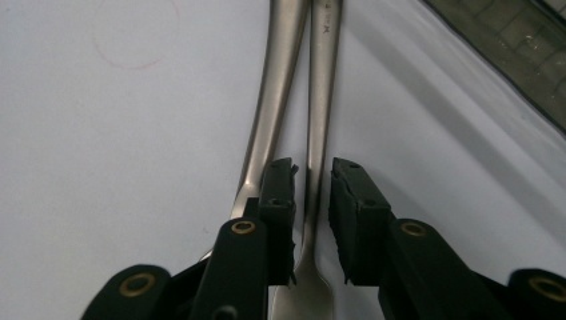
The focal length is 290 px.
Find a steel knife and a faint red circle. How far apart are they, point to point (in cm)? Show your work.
Steel knife: pixel (276, 87), depth ≈ 11.7 cm
Faint red circle: pixel (135, 32), depth ≈ 12.6 cm
Offset across the image ≈ 6.7 cm
Depth offset = 12.6 − 11.7 = 0.9 cm
Distance = √(offset across the image² + depth offset²) = √(6.7² + 0.9²) = 6.8 cm
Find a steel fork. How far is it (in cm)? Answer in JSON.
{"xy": [318, 120], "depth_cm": 11.5}
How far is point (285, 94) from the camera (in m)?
0.12
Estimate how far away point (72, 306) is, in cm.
11.4
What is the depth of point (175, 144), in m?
0.12
